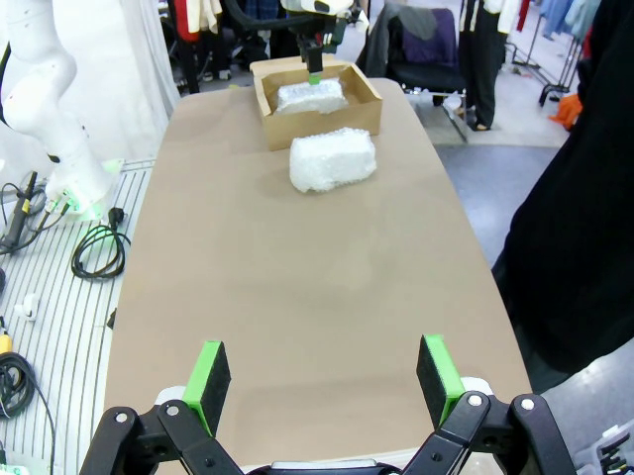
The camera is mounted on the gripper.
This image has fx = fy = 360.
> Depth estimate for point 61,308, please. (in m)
About 0.644m.
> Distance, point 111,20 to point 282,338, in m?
I get 1.711m.
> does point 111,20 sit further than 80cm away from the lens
Yes
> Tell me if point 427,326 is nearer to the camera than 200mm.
No
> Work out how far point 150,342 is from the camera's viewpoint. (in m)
0.471m, roughly.
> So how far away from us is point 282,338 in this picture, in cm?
Roughly 47.7cm from the viewpoint.
